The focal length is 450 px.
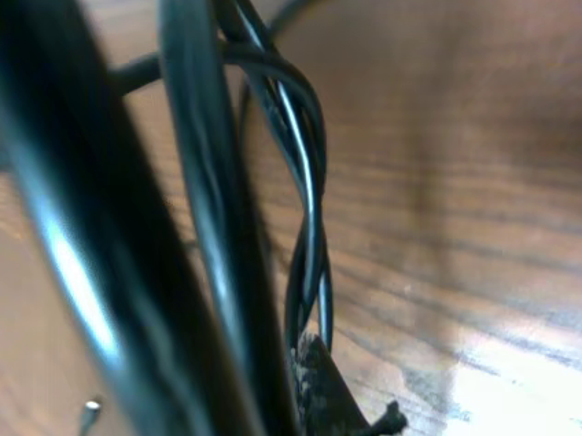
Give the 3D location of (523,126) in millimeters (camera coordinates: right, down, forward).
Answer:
(77, -30, 149)

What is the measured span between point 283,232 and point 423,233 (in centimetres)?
7.3

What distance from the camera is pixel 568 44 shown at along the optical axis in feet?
0.460

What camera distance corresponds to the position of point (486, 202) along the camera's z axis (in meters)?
0.157

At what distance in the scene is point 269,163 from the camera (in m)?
0.229

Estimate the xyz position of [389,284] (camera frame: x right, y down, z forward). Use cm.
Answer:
(4.0, 2.7, 18.2)

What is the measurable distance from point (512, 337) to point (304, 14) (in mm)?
166

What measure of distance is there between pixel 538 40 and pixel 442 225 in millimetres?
69

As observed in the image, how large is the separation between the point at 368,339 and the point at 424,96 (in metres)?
0.101

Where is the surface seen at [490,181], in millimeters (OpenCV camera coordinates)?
(69, -13, 156)

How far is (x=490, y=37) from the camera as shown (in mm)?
156

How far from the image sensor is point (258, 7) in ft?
0.770

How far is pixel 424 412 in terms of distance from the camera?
171 mm

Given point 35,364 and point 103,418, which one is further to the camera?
point 35,364

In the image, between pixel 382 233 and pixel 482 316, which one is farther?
pixel 382 233

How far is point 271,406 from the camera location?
0.069m

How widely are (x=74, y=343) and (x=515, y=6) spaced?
408 millimetres

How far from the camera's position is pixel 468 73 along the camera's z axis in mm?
161

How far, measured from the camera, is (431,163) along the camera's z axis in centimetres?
17.0

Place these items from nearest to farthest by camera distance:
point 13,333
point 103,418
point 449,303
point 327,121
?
1. point 449,303
2. point 327,121
3. point 103,418
4. point 13,333

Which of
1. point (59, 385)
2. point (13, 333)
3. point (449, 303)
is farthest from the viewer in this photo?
point (13, 333)

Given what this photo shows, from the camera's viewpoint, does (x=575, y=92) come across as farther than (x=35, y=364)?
No

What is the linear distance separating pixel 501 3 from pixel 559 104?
0.136 feet
